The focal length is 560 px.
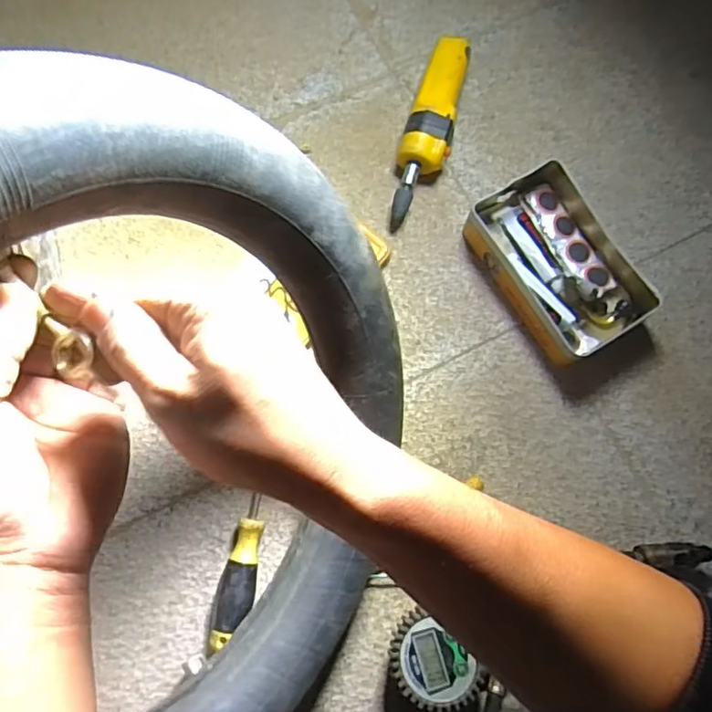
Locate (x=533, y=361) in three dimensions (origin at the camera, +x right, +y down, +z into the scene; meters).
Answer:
(0.167, 0.006, 0.530)

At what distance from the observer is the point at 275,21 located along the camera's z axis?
605 millimetres

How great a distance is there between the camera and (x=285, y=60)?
59.5cm

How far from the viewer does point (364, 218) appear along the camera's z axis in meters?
0.560

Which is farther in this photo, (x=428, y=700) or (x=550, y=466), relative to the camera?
(x=550, y=466)

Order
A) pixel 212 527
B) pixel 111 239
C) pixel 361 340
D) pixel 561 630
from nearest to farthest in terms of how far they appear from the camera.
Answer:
1. pixel 561 630
2. pixel 361 340
3. pixel 212 527
4. pixel 111 239

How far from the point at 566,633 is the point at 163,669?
38.2 cm

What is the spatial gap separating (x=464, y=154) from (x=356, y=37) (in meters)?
0.176

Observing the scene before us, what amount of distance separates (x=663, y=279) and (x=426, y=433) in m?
0.276

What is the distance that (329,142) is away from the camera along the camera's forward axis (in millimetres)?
577

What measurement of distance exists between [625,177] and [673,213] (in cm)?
5.8

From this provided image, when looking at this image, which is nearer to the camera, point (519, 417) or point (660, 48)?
point (519, 417)

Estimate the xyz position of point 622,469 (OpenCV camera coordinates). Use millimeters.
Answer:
(241, 103, 510)

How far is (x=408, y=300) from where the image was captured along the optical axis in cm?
54.3

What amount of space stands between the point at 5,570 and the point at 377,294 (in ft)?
0.889

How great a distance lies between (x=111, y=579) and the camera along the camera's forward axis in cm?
48.6

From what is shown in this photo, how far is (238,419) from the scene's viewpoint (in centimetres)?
20.2

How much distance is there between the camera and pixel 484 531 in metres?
0.219

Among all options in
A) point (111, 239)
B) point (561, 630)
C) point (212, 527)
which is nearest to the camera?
point (561, 630)

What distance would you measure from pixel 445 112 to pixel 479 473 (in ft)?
1.127

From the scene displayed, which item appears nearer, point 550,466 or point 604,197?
point 550,466

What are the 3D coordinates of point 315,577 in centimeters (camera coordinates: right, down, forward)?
(-3.0, 16.5, 41.9)

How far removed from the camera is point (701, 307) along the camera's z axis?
21.33 inches
